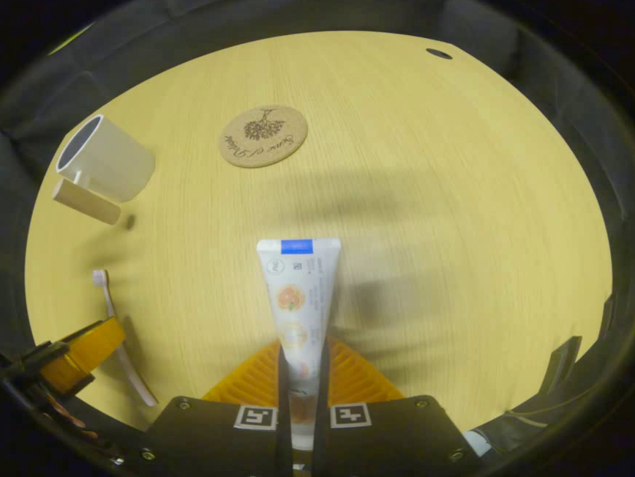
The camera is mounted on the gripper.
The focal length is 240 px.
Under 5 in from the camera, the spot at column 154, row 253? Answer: No
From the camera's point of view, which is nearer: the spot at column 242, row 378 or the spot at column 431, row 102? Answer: The spot at column 242, row 378 is closer.
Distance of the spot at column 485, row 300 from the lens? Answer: About 6.2 in from the camera.
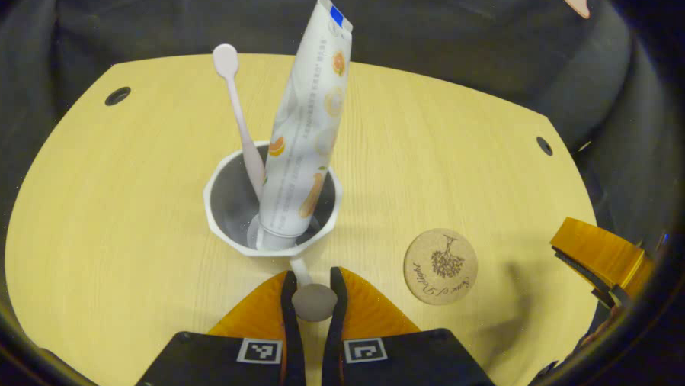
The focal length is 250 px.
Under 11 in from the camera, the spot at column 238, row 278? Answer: Yes
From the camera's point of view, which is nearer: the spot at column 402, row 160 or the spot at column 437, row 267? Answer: The spot at column 437, row 267 is closer.
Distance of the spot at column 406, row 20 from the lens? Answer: About 14.9 in from the camera.
